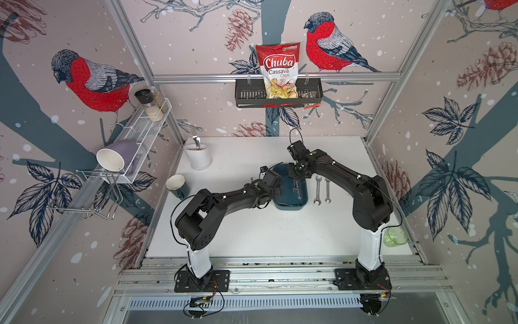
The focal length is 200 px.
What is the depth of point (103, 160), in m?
0.62
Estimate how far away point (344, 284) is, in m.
0.73
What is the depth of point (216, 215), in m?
0.48
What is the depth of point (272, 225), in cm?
89.2
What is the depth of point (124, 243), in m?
0.79
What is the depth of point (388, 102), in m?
1.04
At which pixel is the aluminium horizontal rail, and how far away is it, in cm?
(394, 78), 95.2 cm
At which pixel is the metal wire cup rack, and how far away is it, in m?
(98, 194), 0.675 m
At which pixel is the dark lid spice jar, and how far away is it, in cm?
(145, 96), 79.3 cm
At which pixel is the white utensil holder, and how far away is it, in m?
(200, 159), 1.029 m
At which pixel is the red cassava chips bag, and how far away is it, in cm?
(278, 63), 81.5 cm
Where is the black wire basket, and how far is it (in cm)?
(249, 93), 96.1 cm
